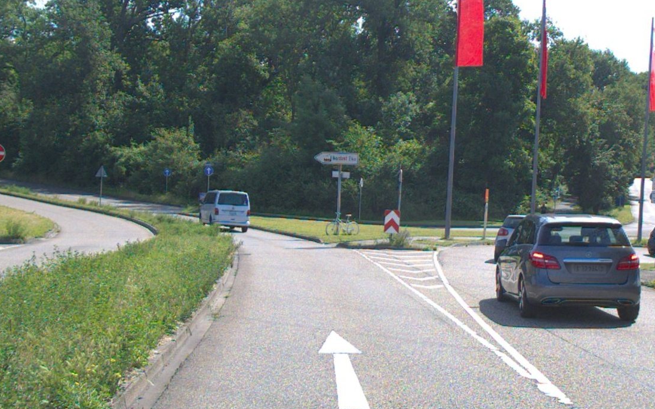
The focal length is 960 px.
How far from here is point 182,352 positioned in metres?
10.3

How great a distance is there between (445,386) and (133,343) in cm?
275

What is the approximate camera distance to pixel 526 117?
74.9 metres

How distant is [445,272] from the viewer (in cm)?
2375

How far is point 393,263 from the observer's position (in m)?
26.3

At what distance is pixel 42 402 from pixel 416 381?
12.8 feet

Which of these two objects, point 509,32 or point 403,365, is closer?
point 403,365

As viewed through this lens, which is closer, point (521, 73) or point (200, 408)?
point (200, 408)

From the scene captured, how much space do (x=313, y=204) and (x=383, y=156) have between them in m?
8.04

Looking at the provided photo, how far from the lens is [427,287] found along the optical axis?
19.8m

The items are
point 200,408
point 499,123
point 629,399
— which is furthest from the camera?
point 499,123

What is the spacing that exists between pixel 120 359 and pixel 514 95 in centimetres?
7442

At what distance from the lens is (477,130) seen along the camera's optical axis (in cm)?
7711

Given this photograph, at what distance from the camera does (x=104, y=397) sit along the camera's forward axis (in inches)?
267

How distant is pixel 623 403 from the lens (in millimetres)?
7852

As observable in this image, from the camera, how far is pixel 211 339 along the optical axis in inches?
453

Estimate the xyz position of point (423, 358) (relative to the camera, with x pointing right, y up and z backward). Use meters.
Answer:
(1.04, -1.58, -10.34)

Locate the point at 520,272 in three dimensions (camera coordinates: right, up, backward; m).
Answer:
(2.74, -0.92, -13.57)

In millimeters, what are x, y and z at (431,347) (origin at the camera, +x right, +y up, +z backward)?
(1195, -1573, -11038)

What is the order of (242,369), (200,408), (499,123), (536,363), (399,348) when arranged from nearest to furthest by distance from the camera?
(200,408), (242,369), (536,363), (399,348), (499,123)

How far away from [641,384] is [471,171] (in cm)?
6872

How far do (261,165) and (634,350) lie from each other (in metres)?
66.6

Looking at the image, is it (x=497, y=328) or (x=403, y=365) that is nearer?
(x=403, y=365)
